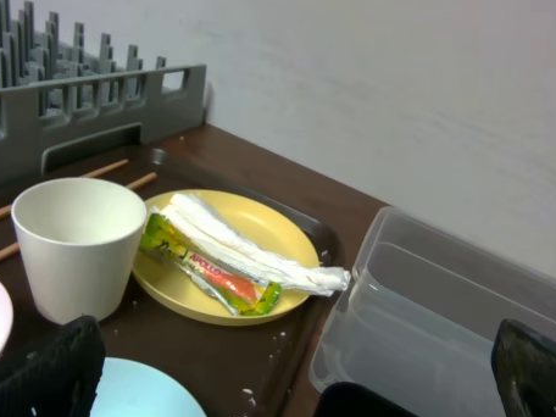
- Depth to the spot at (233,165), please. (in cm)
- Around 58.0 centimetres.
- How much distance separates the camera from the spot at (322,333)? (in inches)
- Depth: 12.9 inches.
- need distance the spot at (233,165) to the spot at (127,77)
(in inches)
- The distance is about 7.1 inches.
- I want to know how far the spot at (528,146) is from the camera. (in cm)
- 51.8 centimetres.
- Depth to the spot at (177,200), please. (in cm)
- 40.9 centimetres, roughly.
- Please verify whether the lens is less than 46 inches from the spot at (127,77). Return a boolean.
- True
